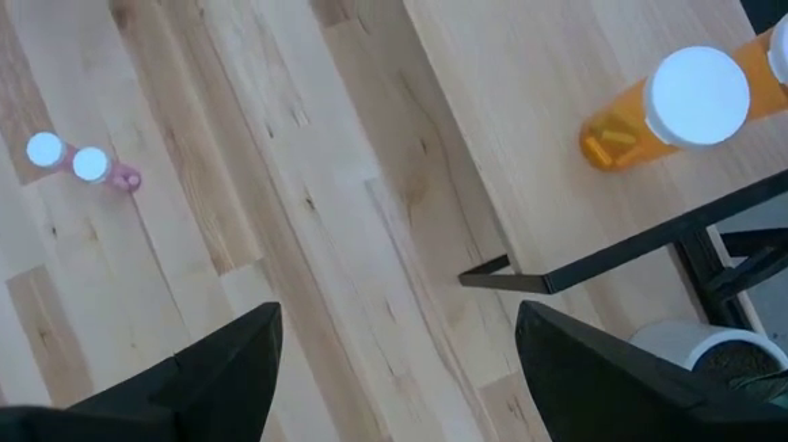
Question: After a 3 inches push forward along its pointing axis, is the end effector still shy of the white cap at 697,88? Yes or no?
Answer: Yes.

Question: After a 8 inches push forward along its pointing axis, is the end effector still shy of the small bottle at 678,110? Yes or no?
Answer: No.

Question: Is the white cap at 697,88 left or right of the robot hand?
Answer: Right.

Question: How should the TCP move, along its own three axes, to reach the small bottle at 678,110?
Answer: 13.2 centimeters to the right, 4.4 centimeters up and 10.9 centimeters forward.

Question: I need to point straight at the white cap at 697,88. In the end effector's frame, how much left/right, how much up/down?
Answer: 14.1 centimeters to the right and 5.3 centimeters up.

